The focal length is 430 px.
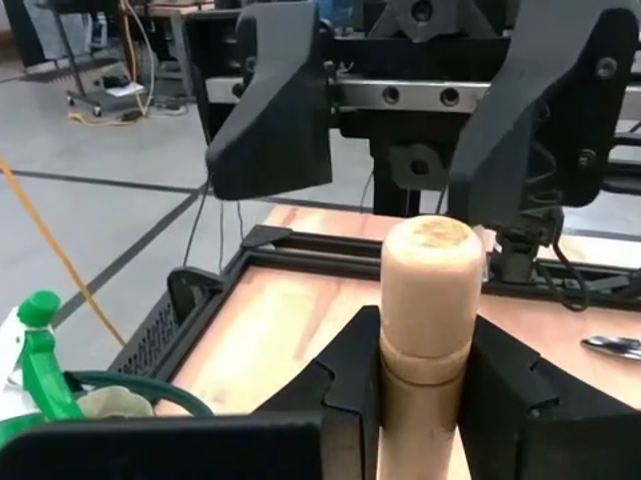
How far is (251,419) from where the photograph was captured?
0.037m

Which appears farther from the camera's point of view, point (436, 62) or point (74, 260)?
point (74, 260)

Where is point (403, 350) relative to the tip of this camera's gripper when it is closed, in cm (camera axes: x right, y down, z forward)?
(-0.6, 0.0, -2.9)

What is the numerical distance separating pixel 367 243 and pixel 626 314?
35.0 cm

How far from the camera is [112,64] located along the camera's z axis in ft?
14.896

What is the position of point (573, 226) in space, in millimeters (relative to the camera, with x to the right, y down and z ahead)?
(1406, -78, 2261)

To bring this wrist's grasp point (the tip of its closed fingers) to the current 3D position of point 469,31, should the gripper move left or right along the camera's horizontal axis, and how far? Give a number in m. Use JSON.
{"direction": "right", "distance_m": 0.026}

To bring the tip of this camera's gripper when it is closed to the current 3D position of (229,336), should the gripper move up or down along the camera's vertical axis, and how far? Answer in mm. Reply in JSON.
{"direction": "down", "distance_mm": 91}

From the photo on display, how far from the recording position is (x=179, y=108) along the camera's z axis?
13.998 feet

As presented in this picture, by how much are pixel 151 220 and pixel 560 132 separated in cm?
255.2

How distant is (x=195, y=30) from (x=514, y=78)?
0.122m

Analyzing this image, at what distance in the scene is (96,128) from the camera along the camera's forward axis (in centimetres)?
381.5

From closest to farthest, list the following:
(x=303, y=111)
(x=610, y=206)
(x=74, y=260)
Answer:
(x=303, y=111) < (x=74, y=260) < (x=610, y=206)

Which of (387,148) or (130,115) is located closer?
(387,148)

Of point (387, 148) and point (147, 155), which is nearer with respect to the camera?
point (387, 148)

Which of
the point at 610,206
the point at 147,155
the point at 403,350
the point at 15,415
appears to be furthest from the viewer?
the point at 147,155

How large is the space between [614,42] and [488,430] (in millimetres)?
101

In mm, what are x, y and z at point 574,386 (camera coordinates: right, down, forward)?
(38, 22, 61)

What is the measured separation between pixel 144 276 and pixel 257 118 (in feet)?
6.808

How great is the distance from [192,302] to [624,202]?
277.2 centimetres

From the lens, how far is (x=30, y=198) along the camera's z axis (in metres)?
2.749

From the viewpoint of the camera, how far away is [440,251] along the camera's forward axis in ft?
0.232

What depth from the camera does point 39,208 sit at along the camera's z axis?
103.52 inches

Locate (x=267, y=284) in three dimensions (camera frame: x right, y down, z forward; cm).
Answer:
(-6.9, 6.0, 58.8)

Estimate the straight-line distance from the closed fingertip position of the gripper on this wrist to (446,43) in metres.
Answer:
0.091

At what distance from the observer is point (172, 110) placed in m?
4.235

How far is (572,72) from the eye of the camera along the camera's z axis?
3.99 inches
